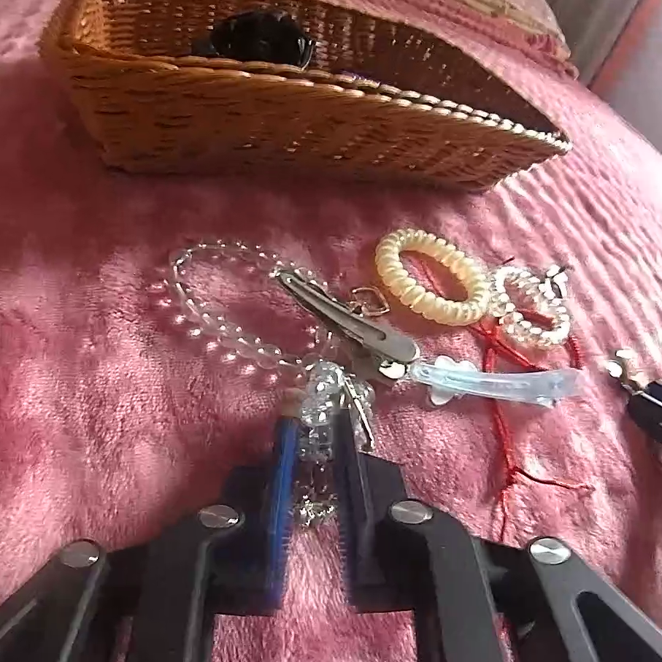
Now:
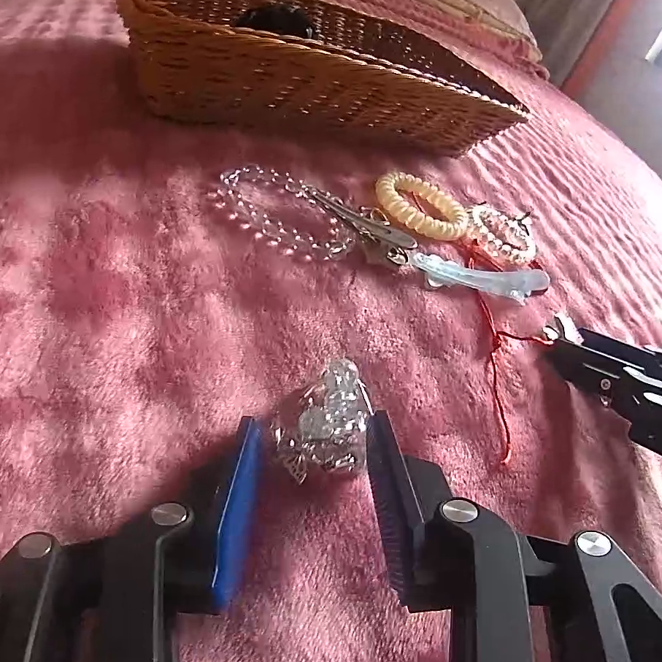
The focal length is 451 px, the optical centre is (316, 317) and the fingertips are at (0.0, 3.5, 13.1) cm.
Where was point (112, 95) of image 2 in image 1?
[60, 140]
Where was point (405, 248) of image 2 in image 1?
[402, 361]
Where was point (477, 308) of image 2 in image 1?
[492, 427]
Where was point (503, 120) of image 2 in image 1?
[538, 153]
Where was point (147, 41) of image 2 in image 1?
[70, 85]
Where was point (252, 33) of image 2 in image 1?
[204, 65]
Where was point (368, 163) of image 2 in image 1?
[370, 212]
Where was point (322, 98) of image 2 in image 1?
[311, 134]
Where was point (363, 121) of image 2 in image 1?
[366, 158]
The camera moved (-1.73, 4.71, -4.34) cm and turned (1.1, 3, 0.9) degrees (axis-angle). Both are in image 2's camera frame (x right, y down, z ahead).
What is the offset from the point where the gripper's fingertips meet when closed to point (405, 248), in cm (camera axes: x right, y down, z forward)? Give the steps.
In image 1: (402, 361)
Lens distortion: small
With the camera's turn undone = (402, 361) rotated by (-1.1, -3, -0.9) degrees = (379, 368)
Parallax in y = 368 − 248 = 120 px
Pixels from centre = 368 − 317 = 51 px
Depth = (focal length × move down − pixels from centre × move ahead) ÷ parallax = (451 × 4.71 − 51 × (-4.34)) ÷ 120 = (2124.21 − (-221.34)) ÷ 120 = 2345.55 ÷ 120 = 19.5 cm
Right of the camera = (x − centre x) × depth ÷ focal length = (405 − 316) × 19.5 ÷ 451 = 3.8 cm
Down from the camera = (y − centre y) × depth ÷ focal length = (248 − 317) × 19.5 ÷ 451 = -3.0 cm
Offset = (right, down, depth) − fingertips = (3.8, -3.0, 19.5) − (0.0, 3.5, 13.1) = (3.8, -6.5, 6.4) cm
Between the fingers? no
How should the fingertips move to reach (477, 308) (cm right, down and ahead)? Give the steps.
In image 1: (492, 427)
Lens distortion: noticeable, but triangulation still works here
With the camera's turn undone = (492, 427) rotated by (-1.1, -3, -0.9) degrees = (468, 431)
Parallax in y = 431 − 308 = 123 px
Pixels from centre = 431 − 317 = 114 px
Depth = (focal length × move down − pixels from centre × move ahead) ÷ parallax = (451 × 4.71 − 114 × (-4.34)) ÷ 123 = (2124.21 − (-494.76)) ÷ 123 = 2618.97 ÷ 123 = 21.3 cm
Right of the camera ≈ 8.0 cm
Down from the camera ≈ -0.5 cm
Offset = (right, down, depth) − fingertips = (8.0, -0.5, 21.3) − (0.0, 3.5, 13.1) = (8.0, -4.0, 8.2) cm
Between the fingers? no
